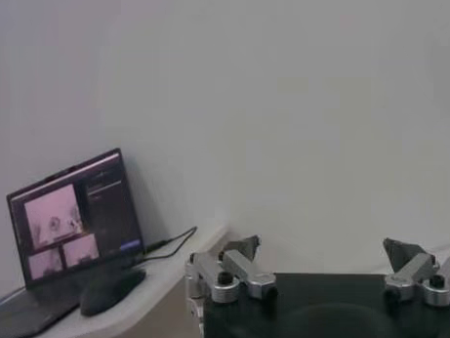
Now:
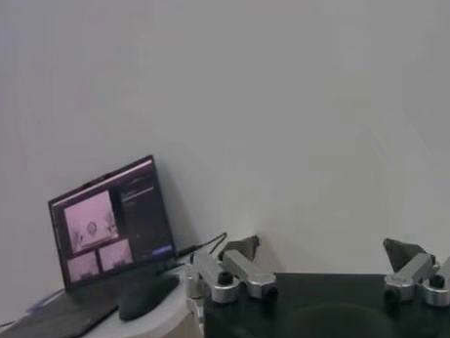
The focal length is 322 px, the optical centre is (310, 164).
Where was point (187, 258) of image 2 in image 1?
[156, 253]
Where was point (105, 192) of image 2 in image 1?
[69, 186]
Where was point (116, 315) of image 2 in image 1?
[77, 311]
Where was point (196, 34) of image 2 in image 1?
[165, 26]
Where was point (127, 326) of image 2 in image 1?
[88, 322]
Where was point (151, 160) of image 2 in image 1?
[118, 153]
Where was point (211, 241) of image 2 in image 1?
[181, 236]
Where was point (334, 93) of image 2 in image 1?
[304, 89]
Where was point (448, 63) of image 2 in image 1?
[414, 62]
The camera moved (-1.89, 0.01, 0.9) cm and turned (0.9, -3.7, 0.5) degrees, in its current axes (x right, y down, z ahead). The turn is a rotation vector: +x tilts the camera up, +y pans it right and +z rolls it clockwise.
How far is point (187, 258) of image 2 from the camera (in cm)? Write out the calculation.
In image 1: (156, 253)
Lens distortion: small
With the camera's turn undone = (156, 253) rotated by (-0.9, 3.7, -0.5) degrees = (181, 257)
Parallax in x = 181 − 187 = -6 px, too small to triangulate
Depth ≈ 71.5 cm
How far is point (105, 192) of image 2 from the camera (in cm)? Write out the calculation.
In image 1: (69, 186)
Lens distortion: small
With the camera's turn undone = (69, 186) rotated by (-0.9, 3.7, -0.5) degrees = (100, 192)
Parallax in x = 100 − 105 = -5 px, too small to triangulate
Depth ≈ 80.0 cm
